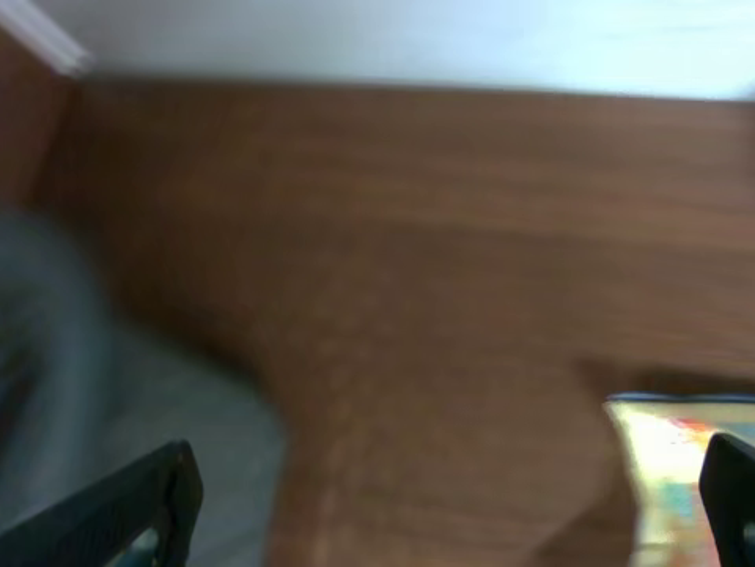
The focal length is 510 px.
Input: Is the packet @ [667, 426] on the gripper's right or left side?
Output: right
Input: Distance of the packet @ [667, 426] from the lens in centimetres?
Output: 39.8 cm
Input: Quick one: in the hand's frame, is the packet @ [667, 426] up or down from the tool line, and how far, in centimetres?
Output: down by 20.2 cm
